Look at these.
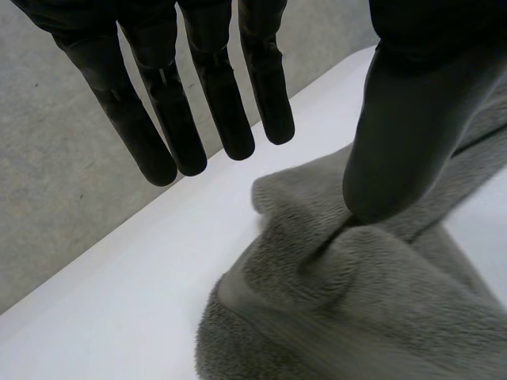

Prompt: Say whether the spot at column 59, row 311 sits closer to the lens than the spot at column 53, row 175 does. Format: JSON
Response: {"estimate": true}

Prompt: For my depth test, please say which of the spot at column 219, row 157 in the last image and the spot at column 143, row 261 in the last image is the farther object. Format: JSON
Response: {"estimate": "spot at column 219, row 157 in the last image"}

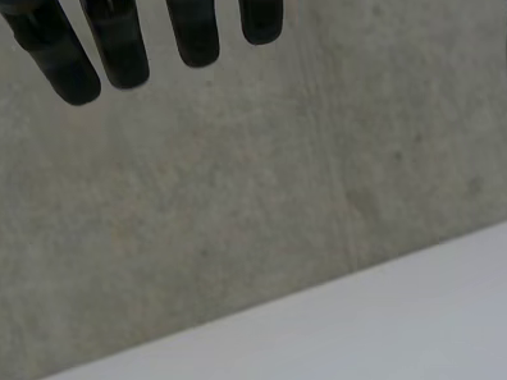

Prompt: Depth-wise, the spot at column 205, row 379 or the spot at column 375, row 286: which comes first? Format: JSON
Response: {"estimate": "spot at column 205, row 379"}

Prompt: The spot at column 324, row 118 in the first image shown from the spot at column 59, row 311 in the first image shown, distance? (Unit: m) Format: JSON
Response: {"estimate_m": 0.572}

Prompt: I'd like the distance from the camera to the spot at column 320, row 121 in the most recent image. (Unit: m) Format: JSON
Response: {"estimate_m": 0.694}

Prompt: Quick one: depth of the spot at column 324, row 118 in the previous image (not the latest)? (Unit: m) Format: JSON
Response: {"estimate_m": 0.628}

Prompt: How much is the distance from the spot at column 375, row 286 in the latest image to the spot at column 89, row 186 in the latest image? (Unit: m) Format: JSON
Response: {"estimate_m": 0.399}

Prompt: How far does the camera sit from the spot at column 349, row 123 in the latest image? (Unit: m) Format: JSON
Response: {"estimate_m": 0.701}

